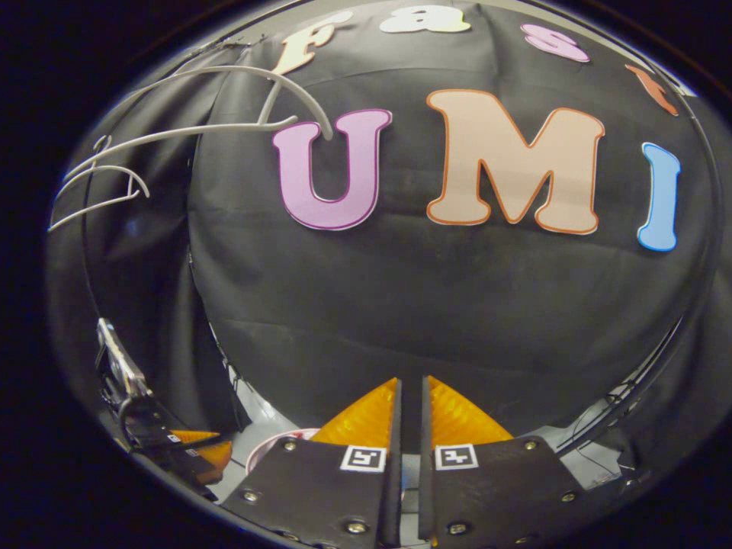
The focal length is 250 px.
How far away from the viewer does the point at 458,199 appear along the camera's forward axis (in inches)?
15.16

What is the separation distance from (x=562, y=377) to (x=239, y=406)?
1.24m

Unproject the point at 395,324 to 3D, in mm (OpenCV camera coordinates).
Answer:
(64, 128, 539)

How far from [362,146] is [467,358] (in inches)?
22.85

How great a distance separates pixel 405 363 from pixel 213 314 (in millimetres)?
634

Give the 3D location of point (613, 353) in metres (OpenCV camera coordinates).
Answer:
(0.671, 0.254, 0.375)

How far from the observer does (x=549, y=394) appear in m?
0.49

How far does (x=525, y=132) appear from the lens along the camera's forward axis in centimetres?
28.9

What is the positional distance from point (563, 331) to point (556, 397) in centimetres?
32.7

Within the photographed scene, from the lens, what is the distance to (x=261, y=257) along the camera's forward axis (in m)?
0.58

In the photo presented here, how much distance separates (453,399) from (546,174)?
0.43 meters

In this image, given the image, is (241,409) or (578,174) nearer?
(578,174)

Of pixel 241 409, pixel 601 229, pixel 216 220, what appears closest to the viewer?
pixel 601 229

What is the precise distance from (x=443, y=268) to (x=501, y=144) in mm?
289

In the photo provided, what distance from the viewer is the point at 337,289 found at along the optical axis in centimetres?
54.7

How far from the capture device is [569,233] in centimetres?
33.8

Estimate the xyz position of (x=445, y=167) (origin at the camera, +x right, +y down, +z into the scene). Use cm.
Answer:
(12.9, -21.2, 36.8)

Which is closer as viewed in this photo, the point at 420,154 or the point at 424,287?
the point at 420,154

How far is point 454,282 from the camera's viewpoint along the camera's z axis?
0.46 metres

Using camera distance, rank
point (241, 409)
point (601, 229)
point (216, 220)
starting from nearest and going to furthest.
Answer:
point (601, 229) → point (216, 220) → point (241, 409)

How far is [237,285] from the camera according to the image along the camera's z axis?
2.098ft

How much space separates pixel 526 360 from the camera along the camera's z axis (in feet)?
1.55
